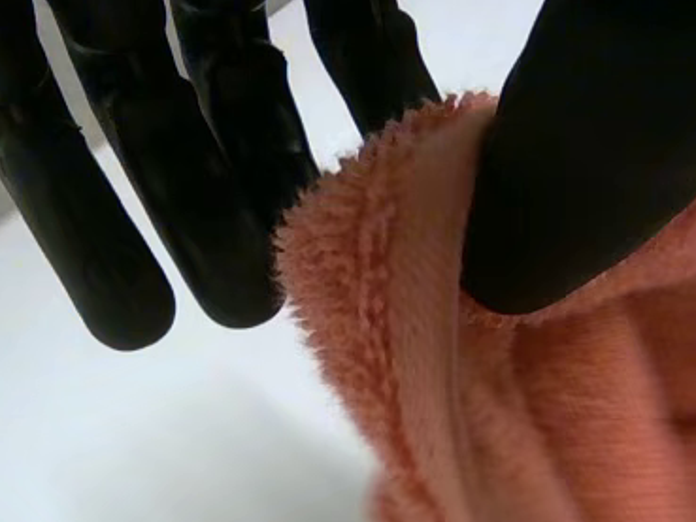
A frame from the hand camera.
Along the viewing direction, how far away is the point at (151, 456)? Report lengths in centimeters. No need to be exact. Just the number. 33
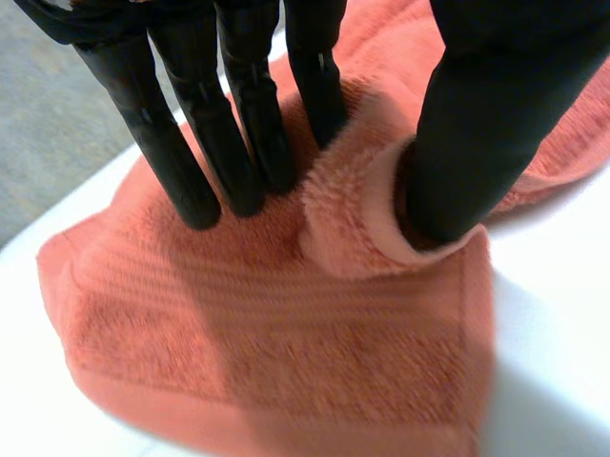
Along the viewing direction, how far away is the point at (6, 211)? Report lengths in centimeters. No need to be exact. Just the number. 54
